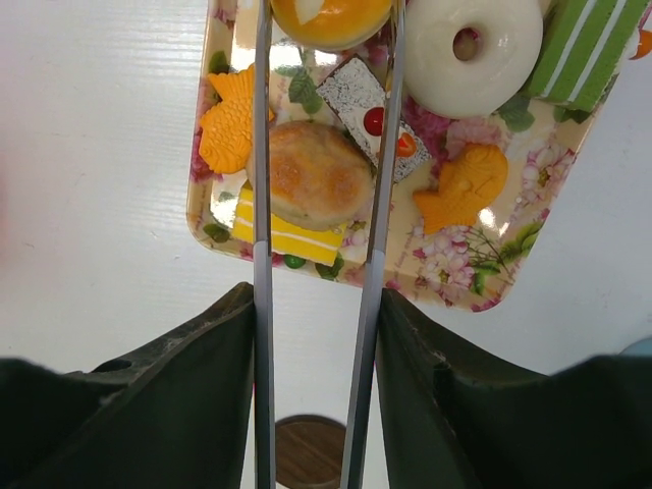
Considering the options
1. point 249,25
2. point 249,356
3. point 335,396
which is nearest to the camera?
point 249,356

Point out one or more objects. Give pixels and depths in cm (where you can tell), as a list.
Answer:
- orange-yellow round cake (331, 15): 15.5 cm
- yellow layered slice (290, 239): 23.7 cm
- red cherry (373, 122): 18.9 cm
- round brown bun (316, 175): 19.5 cm
- white ring doughnut (472, 46)

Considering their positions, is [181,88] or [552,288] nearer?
[181,88]

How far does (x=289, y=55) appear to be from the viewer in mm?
220

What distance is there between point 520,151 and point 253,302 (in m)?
0.19

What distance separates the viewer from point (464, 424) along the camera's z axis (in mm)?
55

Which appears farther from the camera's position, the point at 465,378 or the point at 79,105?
the point at 79,105

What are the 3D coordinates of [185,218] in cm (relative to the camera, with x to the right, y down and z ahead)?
(-9.2, -1.5, 26.7)

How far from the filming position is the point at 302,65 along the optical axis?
222 millimetres

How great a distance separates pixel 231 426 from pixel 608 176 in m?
0.26

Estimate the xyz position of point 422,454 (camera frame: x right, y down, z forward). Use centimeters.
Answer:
(1.9, 4.1, 7.6)

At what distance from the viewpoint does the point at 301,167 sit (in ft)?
0.64

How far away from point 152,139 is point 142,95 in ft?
0.09

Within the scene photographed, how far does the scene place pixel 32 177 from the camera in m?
0.26

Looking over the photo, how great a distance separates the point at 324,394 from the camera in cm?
32.2

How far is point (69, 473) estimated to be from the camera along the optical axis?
0.04 meters

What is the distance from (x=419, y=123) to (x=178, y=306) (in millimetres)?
210

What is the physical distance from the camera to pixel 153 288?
29.1 centimetres
